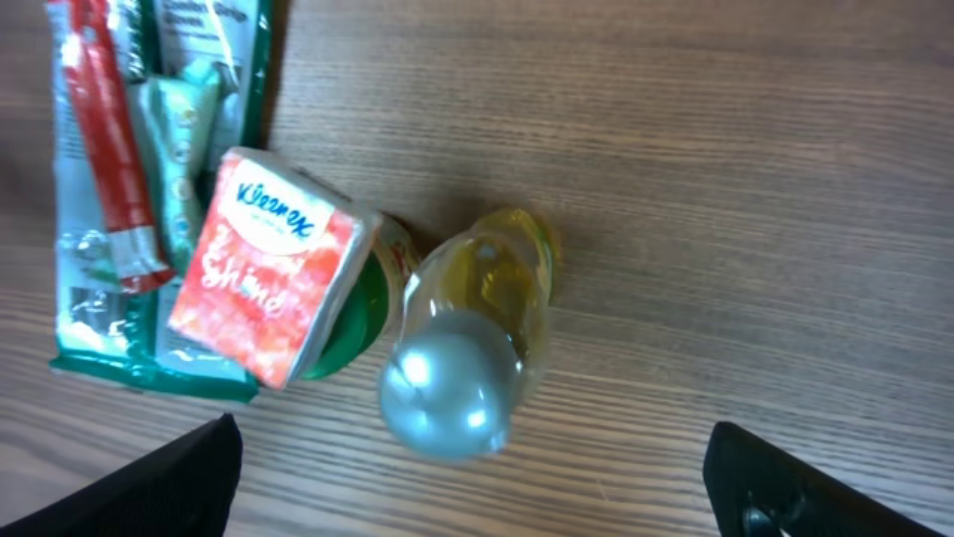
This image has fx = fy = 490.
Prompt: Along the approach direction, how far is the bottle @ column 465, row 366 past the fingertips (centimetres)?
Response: Depth-wise, along the approach, the bottle @ column 465, row 366 lies in front of the fingers by 1.4 centimetres.

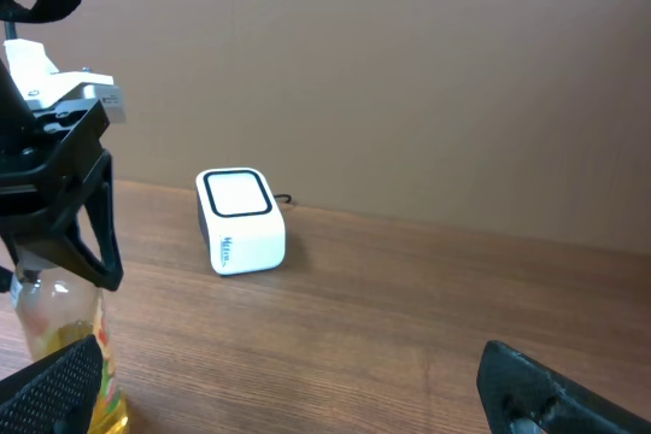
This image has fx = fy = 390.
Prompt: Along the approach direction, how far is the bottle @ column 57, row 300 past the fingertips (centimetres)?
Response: Depth-wise, along the approach, the bottle @ column 57, row 300 lies in front of the fingers by 7.6 centimetres.

